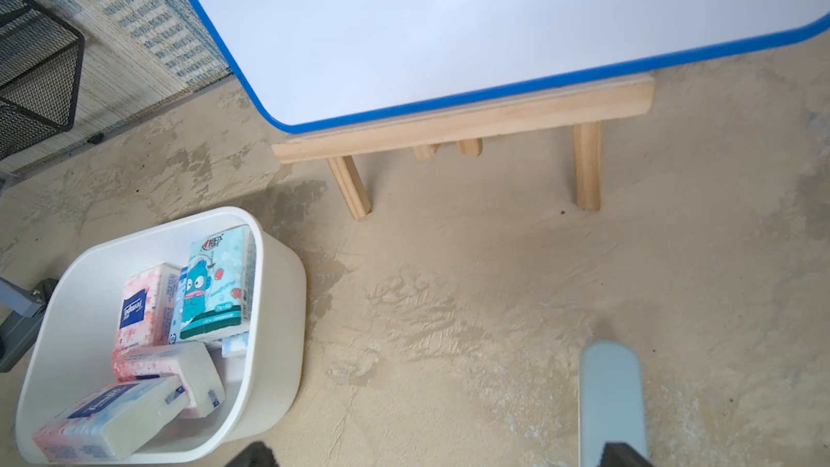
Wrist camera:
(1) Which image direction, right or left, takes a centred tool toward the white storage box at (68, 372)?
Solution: left
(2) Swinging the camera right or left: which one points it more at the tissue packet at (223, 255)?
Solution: left
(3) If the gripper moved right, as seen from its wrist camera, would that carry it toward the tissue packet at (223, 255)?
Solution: no
